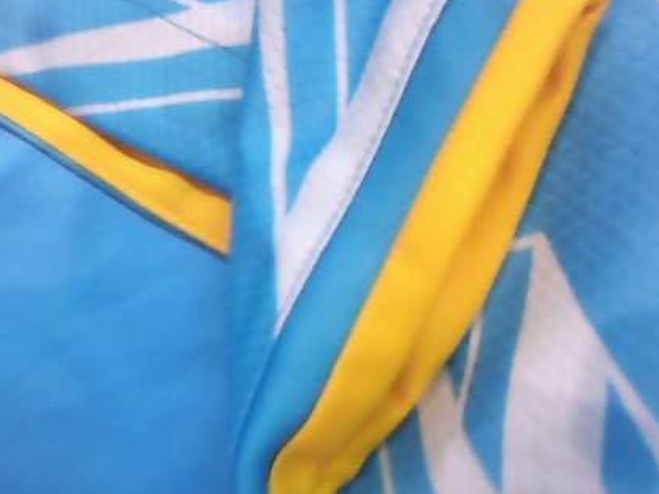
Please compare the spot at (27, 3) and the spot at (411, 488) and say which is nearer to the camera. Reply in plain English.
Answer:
The spot at (411, 488) is closer.
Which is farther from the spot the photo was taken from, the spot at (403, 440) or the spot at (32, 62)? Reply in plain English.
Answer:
The farther one is the spot at (32, 62).
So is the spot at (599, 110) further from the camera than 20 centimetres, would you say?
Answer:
nope
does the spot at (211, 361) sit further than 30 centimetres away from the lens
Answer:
nope
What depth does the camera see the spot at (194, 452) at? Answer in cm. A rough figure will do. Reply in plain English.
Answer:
It's roughly 15 centimetres from the lens.
